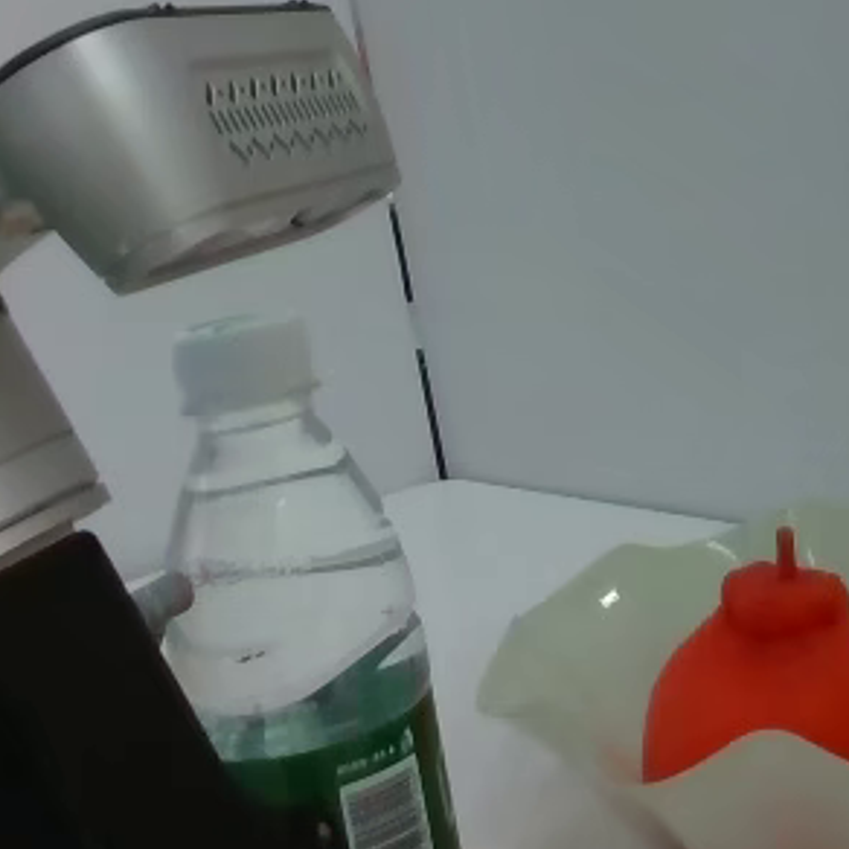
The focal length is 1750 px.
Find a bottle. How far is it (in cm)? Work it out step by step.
Position in the image: (295, 655)
Endpoints: (241, 321), (324, 817)
Apparent size = sqrt((324 - 241)**2 + (817 - 321)**2) = 503 px
True size ~ 11.5 cm
Depth = focal length * true size / apparent size = 1750 * 11.5 / 503 = 40.0 cm
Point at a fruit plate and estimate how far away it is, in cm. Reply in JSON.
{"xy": [774, 809], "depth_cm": 43.2}
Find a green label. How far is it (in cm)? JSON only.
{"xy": [373, 786], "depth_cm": 40.9}
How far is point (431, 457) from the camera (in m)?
1.043
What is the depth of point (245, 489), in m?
0.413
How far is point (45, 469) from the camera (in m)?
0.325
